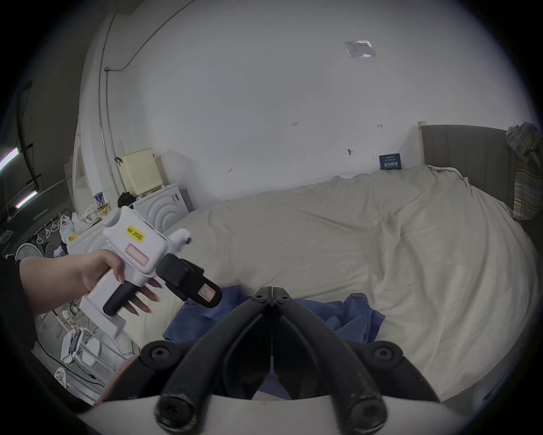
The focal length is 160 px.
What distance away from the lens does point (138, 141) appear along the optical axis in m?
1.533

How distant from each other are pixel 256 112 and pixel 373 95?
889mm

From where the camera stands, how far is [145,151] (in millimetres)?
1273

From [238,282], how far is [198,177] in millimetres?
1391

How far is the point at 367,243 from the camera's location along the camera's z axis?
378mm

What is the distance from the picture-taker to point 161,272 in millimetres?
192

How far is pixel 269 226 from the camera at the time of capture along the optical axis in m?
0.656

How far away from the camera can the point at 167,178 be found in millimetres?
1641

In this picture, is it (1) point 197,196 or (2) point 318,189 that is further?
(1) point 197,196

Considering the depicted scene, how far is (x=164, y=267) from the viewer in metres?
0.195

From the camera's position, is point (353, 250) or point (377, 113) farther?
point (377, 113)

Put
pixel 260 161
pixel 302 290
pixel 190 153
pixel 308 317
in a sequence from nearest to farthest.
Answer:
pixel 308 317, pixel 302 290, pixel 260 161, pixel 190 153

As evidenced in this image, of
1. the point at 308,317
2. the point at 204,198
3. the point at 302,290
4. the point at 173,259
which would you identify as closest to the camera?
the point at 308,317

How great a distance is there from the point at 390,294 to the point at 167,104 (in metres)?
2.150

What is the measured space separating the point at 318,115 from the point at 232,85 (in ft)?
2.442

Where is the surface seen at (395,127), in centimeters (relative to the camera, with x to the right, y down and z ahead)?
(88.9, -65.0, 80.7)

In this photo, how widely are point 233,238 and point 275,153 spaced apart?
0.805m

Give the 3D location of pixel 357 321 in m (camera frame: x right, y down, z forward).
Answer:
(0.117, 0.140, 0.168)

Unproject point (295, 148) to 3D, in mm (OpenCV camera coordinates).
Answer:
(182, -515, 1117)

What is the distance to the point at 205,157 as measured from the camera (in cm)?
136.9

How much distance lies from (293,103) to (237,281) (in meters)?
1.168

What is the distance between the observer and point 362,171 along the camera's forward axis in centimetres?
103.6

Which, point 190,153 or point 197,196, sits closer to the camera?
point 190,153
